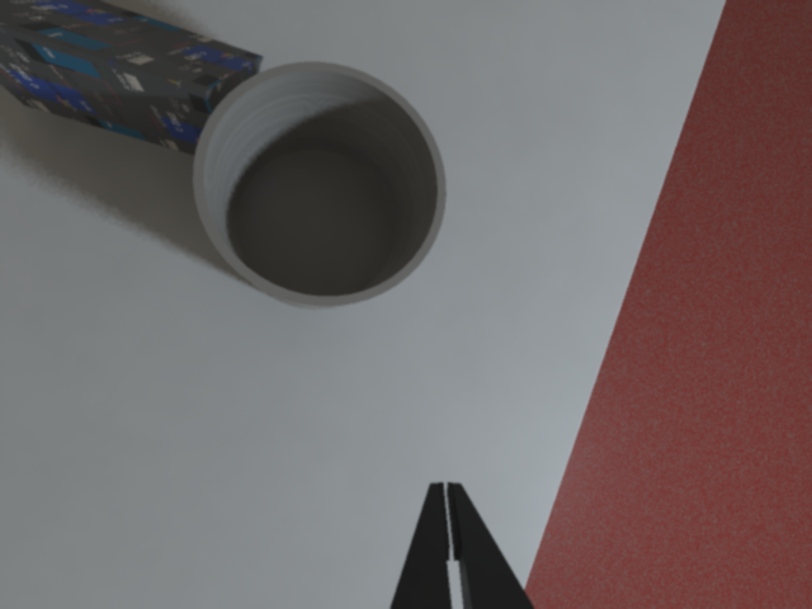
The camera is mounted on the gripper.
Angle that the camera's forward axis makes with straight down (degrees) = 14
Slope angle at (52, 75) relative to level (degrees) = 90
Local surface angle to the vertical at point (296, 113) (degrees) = 3
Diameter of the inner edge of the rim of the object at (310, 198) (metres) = 0.11
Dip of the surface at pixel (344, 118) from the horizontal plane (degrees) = 87
